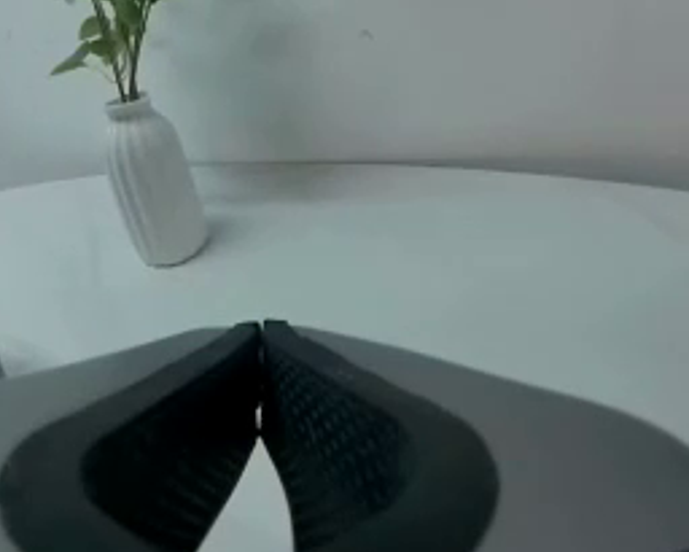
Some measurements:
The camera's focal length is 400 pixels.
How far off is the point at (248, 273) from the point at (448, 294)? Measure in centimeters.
12.8 cm

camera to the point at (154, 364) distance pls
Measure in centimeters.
9.6 cm

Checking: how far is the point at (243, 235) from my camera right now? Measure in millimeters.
313 mm

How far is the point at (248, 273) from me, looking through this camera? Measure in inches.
10.9 in

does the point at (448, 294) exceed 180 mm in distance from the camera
yes

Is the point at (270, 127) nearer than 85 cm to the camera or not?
yes

